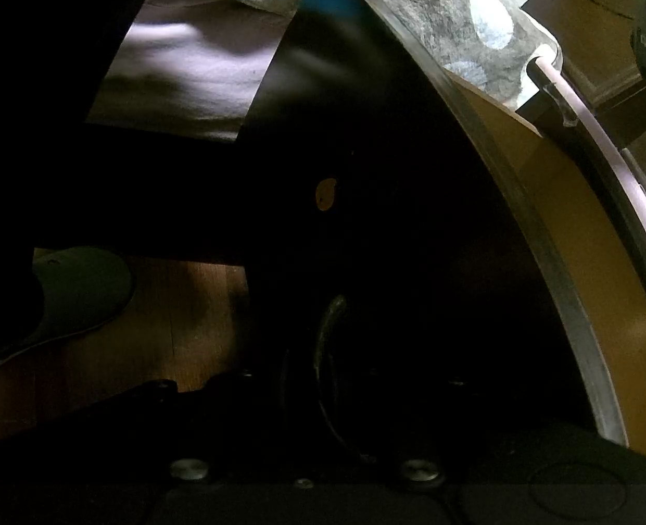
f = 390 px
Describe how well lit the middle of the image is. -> Very dark, with little detail
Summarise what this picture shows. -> A dark, curved-edged surface fills much of the view, with the rounded tip of a grey-green shoe or slipper on a wood-look surface at the left, shiny pale material at the top, and a spotted pale item at the upper right.
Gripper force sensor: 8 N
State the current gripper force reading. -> The gripper force reading is 8 N.
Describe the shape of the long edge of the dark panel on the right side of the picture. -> Curved, like an arc
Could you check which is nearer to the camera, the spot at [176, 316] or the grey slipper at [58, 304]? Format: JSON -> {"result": "grey slipper"}
